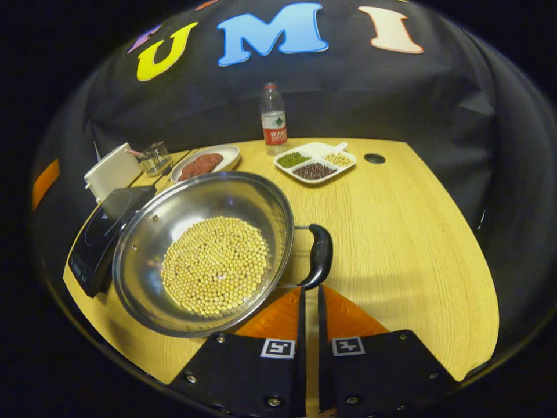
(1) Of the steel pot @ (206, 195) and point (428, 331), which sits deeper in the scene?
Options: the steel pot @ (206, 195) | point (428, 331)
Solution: the steel pot @ (206, 195)
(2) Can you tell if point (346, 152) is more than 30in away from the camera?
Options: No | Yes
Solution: No
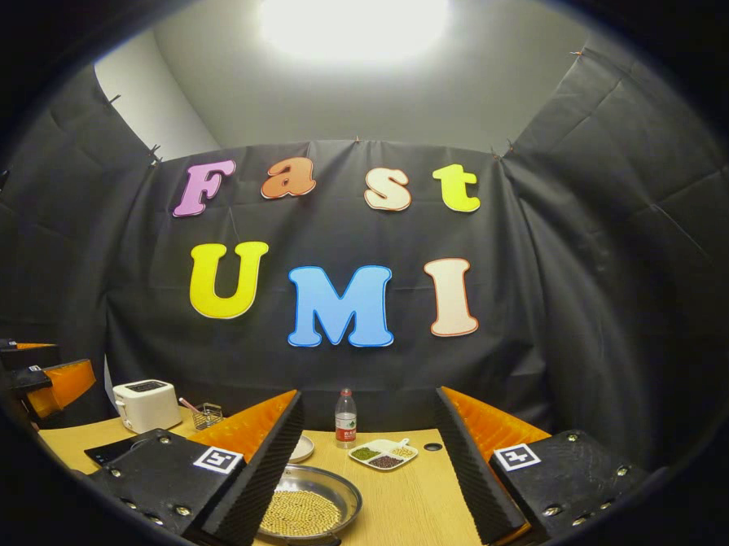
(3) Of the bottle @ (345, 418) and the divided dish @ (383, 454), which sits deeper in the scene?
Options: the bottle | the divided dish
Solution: the bottle
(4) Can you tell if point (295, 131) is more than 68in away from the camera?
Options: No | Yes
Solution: Yes
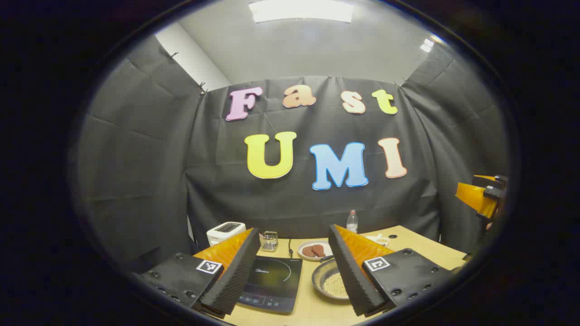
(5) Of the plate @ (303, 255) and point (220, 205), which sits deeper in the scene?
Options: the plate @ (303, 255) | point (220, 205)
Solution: point (220, 205)
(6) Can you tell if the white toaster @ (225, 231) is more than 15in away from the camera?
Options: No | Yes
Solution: Yes
